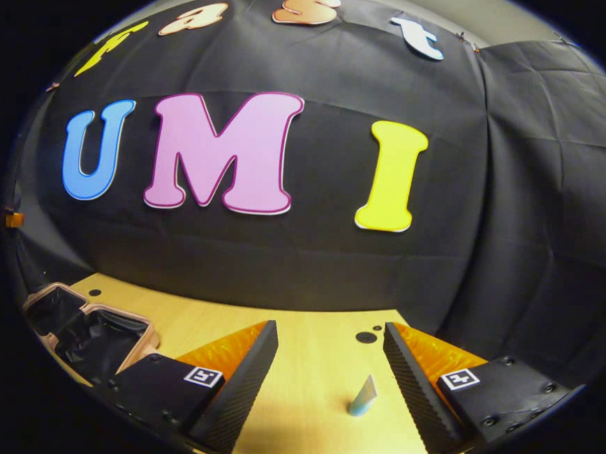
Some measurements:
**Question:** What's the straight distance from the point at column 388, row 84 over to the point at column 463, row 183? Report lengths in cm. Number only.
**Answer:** 40.6

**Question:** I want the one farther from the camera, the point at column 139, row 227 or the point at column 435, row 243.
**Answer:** point at column 435, row 243

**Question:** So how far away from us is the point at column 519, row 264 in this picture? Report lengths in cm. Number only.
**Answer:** 44.9

